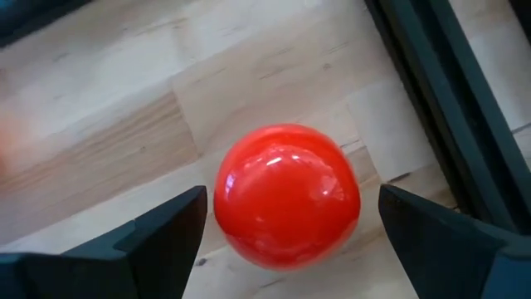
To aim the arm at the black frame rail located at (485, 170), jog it 7.4 cm right and 1.2 cm up.
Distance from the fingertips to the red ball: 2.0 cm.
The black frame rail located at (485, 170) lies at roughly 10.4 cm from the camera.
